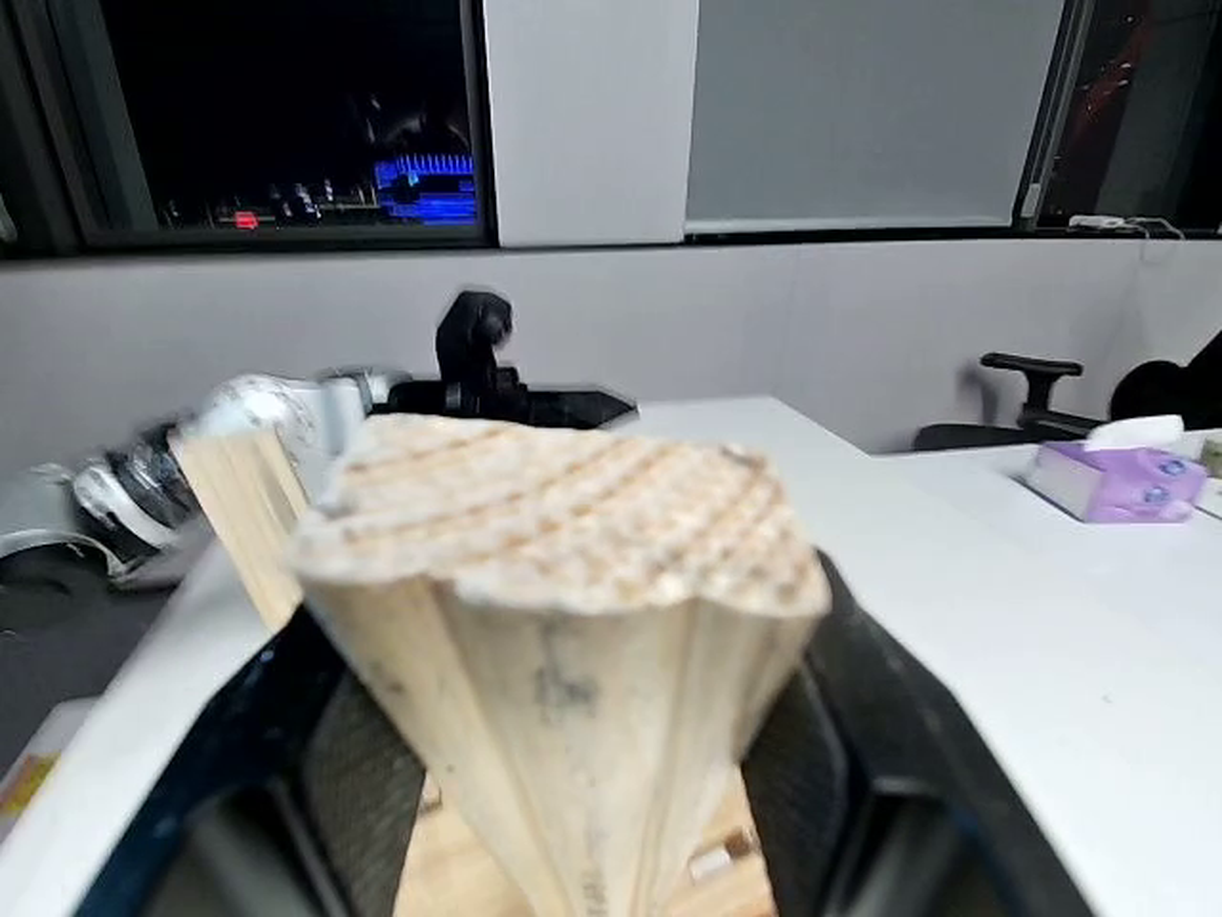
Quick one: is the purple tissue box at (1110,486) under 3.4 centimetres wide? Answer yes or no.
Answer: no
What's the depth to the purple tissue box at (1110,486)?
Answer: Along the camera's viewing axis, the purple tissue box at (1110,486) is 580 millimetres out.
